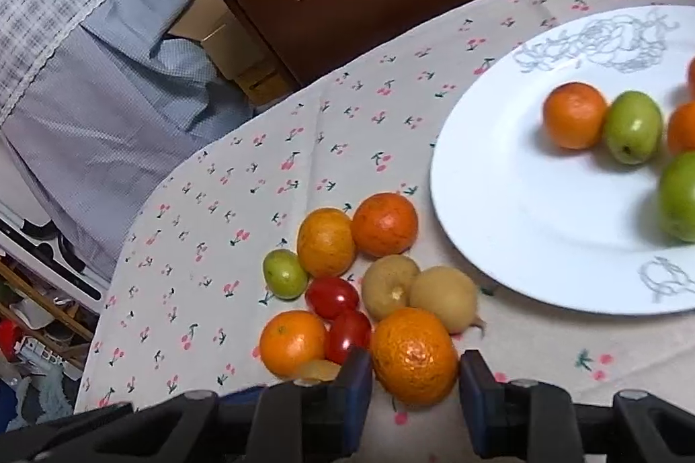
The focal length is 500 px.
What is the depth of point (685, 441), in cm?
7.3
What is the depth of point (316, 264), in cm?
24.8
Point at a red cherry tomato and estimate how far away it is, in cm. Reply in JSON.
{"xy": [350, 329], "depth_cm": 21.5}
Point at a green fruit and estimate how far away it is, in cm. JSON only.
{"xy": [693, 187], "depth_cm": 15.5}
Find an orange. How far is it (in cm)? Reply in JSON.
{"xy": [413, 350], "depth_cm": 14.5}
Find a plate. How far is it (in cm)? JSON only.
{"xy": [559, 226], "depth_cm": 20.5}
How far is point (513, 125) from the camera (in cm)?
25.8
